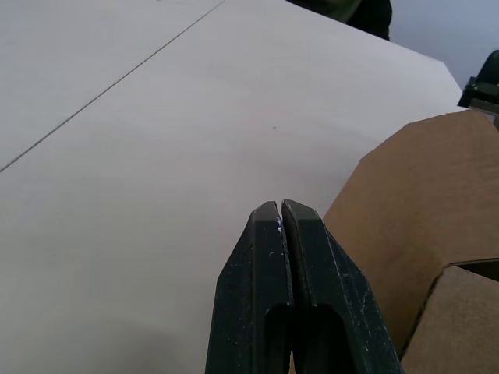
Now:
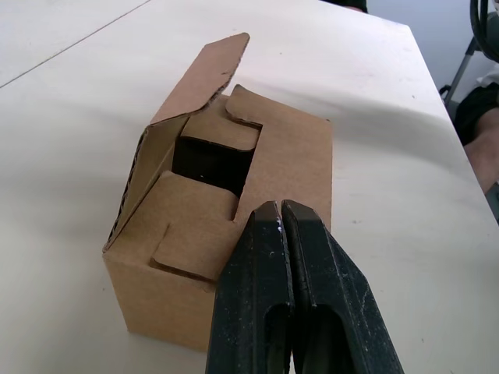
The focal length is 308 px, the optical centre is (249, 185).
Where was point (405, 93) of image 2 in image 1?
hidden
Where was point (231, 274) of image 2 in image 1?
on the gripper
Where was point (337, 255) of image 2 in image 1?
on the gripper
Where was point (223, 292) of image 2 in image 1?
on the gripper
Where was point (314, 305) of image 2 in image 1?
on the gripper
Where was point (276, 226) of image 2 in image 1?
on the gripper
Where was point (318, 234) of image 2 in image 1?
on the gripper
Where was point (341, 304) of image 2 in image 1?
on the gripper
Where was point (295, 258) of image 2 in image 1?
on the gripper
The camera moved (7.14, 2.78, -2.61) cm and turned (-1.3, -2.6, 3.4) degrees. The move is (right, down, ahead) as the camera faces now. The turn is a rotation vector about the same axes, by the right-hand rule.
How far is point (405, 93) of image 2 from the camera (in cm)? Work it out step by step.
In image 1: hidden, so can't triangulate
Depth: about 37.6 cm
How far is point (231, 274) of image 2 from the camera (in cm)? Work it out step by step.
In image 1: it moves with the camera, so can't triangulate
Depth: about 6.4 cm
